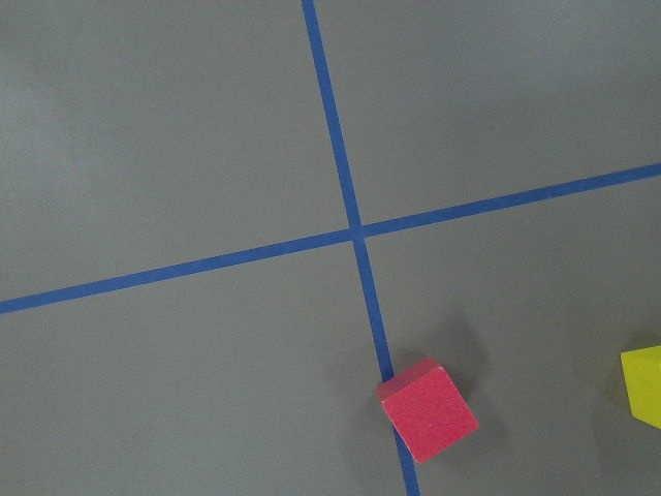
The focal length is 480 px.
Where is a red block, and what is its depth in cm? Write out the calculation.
Position in the image: (423, 403)
Endpoints: (396, 427), (457, 390)
Apparent span = √((457 − 396)² + (427 − 390)²) = 71 px
Physical span ≈ 5.1 cm
Distance from the camera = focal length × physical span / apparent span = 480 × 5.1 / 71 = 34.5 cm
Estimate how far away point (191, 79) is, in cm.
40.0
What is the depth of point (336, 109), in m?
0.40
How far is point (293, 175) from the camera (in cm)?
39.4
